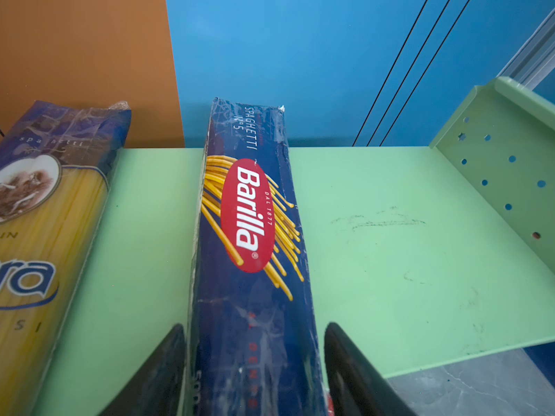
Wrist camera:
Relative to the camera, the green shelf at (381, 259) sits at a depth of 19.2 cm.
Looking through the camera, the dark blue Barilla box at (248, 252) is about 12.2 cm away.
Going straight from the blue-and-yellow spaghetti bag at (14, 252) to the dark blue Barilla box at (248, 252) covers 12.3 cm.
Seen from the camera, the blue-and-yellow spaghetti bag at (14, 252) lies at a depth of 11.0 cm.
